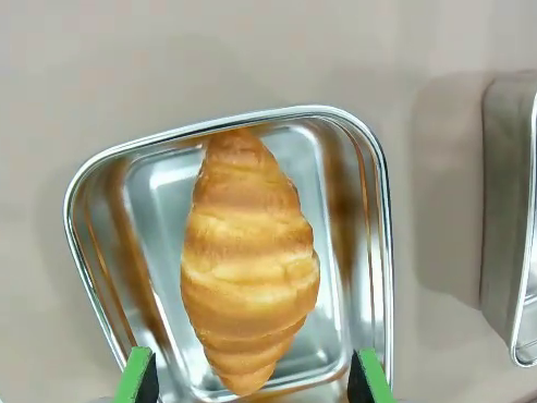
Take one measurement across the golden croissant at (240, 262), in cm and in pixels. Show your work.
Actual size ≈ 6.2 cm
Opposite edges: (181, 262), (318, 262)
Size in the image = 318 - 181 = 137 px
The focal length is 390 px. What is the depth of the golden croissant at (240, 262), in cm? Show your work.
Depth = focal length × actual size / size in the image = 390 × 6.2 / 137 = 17.6 cm
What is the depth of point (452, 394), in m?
0.282
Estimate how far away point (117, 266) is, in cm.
18.4
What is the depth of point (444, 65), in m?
0.183
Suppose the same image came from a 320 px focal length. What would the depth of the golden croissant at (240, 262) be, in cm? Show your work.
Depth = focal length × actual size / size in the image = 320 × 6.2 / 137 = 14.5 cm
